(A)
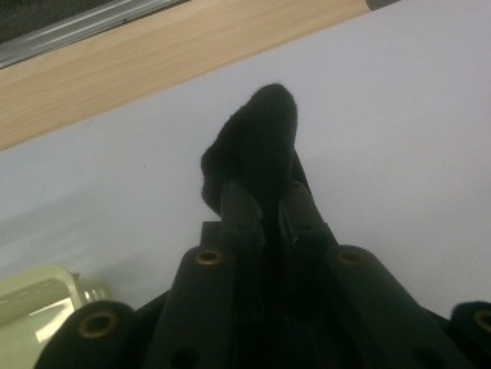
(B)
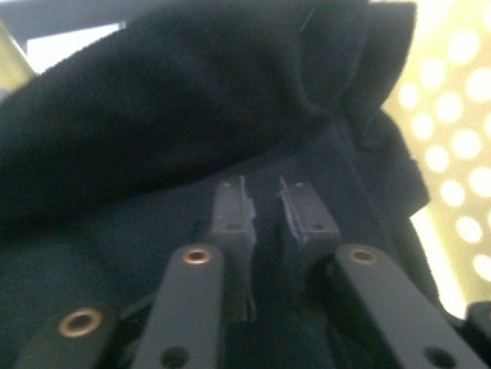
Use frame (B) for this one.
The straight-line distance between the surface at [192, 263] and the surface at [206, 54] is 6.1 centimeters.
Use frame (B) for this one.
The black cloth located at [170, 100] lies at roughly 9.6 centimeters from the camera.
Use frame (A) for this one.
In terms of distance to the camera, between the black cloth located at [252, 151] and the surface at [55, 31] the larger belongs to the surface at [55, 31].
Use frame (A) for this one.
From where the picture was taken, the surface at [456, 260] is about 30.4 centimeters away.
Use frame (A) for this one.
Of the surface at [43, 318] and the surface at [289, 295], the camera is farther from the surface at [43, 318].
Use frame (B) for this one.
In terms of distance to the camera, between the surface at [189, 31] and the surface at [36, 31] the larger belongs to the surface at [36, 31].
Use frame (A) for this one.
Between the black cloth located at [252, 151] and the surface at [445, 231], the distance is 27.0 centimeters.
